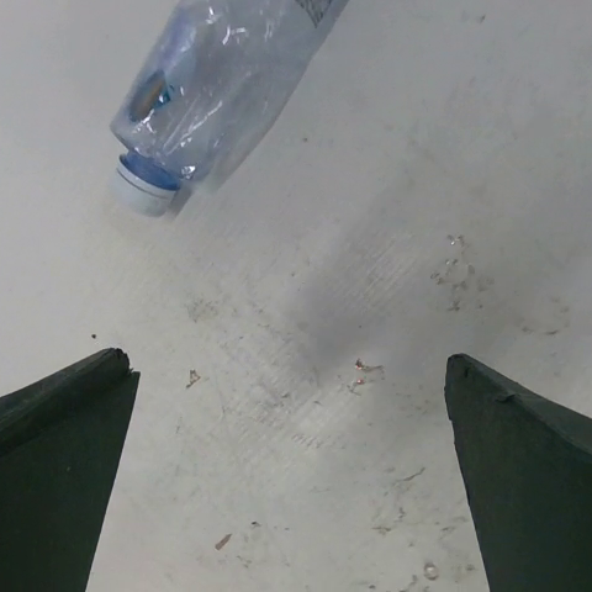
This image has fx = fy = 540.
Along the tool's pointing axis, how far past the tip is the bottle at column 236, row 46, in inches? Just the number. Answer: 7.2
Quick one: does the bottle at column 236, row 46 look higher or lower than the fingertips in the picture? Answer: higher
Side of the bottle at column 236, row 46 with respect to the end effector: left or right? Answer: left
